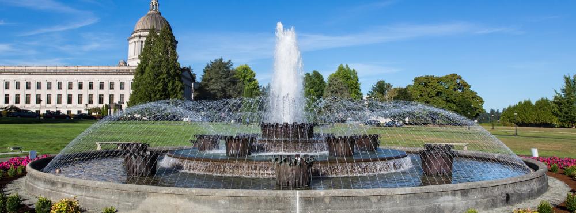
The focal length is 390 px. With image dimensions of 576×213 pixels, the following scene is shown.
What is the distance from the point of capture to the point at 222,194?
8578 millimetres

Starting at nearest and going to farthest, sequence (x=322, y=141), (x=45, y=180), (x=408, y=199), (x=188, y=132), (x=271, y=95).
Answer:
1. (x=408, y=199)
2. (x=45, y=180)
3. (x=322, y=141)
4. (x=271, y=95)
5. (x=188, y=132)

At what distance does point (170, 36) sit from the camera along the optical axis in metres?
68.6

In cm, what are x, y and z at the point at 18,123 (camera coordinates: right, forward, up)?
(-3225, 4709, -203)

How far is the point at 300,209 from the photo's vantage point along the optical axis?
855 cm

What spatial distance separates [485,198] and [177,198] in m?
7.52

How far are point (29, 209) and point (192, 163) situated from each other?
548 cm

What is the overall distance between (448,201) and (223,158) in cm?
800

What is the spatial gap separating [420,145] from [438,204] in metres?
21.1

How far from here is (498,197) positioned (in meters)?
10.1

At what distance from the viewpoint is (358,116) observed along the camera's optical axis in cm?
5509

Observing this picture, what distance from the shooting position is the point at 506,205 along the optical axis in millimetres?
10289

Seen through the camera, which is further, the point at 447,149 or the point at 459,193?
the point at 447,149

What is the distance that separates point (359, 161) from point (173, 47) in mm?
60272

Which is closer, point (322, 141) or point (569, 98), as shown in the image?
point (322, 141)

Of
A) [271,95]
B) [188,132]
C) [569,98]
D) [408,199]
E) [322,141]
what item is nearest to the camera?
[408,199]

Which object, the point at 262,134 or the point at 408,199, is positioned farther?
the point at 262,134

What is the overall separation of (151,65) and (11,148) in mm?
44238

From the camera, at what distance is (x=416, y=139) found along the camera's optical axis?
119ft

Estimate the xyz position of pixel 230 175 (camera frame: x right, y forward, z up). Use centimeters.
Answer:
(-195, 1328, -232)

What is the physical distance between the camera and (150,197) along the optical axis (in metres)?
8.95

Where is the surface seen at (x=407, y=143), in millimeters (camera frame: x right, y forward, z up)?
(9497, 31250, -2906)

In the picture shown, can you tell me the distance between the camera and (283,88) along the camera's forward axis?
2773 cm
